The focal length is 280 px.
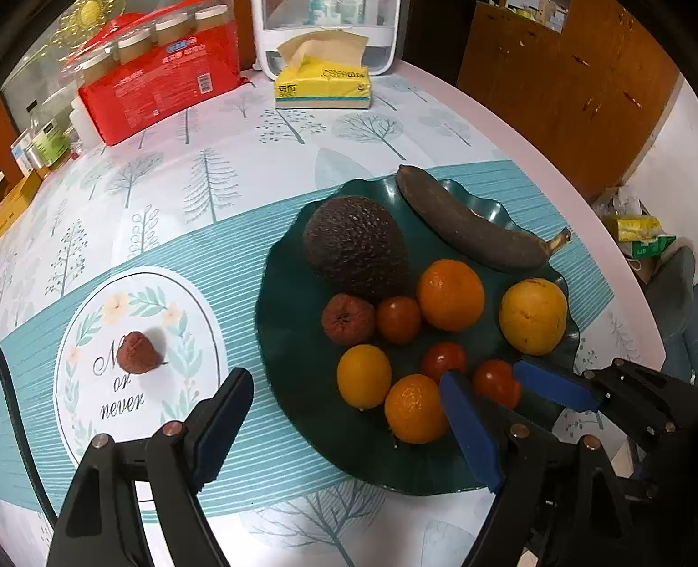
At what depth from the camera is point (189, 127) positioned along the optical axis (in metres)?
0.329

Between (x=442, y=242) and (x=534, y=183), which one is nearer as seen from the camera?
(x=442, y=242)

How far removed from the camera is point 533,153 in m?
0.346

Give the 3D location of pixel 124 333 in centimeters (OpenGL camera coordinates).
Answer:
(-18.5, -3.8, -17.3)

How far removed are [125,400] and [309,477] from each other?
149mm

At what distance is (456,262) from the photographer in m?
0.171

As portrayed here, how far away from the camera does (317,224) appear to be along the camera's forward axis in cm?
16.1

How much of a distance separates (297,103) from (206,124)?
0.457 ft

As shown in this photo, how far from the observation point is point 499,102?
1.404 meters

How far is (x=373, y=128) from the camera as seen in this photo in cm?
32.2

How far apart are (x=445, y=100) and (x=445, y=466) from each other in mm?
522

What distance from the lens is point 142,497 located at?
11.2cm

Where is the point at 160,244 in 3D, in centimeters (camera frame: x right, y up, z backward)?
(-17.6, 3.9, -21.7)

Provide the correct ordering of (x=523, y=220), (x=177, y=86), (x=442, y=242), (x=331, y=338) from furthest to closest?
(x=177, y=86) > (x=523, y=220) > (x=442, y=242) > (x=331, y=338)

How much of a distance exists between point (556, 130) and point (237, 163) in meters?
1.774

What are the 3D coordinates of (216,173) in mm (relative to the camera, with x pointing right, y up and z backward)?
(-145, 123, -267)

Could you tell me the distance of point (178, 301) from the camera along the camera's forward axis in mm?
191

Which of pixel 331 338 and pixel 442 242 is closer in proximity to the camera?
pixel 331 338

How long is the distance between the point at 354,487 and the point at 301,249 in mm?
162

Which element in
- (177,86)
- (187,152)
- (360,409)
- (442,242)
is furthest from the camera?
(177,86)

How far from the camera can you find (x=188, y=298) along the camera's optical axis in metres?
0.193

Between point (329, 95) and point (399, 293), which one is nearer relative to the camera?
point (399, 293)

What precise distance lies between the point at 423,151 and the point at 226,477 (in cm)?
36.7
